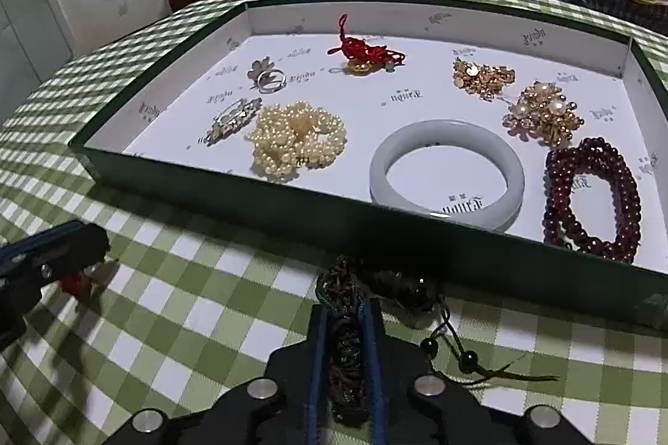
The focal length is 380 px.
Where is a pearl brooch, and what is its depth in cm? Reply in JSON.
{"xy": [288, 142], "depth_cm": 17.7}
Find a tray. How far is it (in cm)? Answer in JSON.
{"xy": [142, 142], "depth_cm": 22.8}
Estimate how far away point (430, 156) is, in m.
0.177
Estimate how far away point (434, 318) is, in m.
0.126
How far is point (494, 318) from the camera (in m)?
0.123
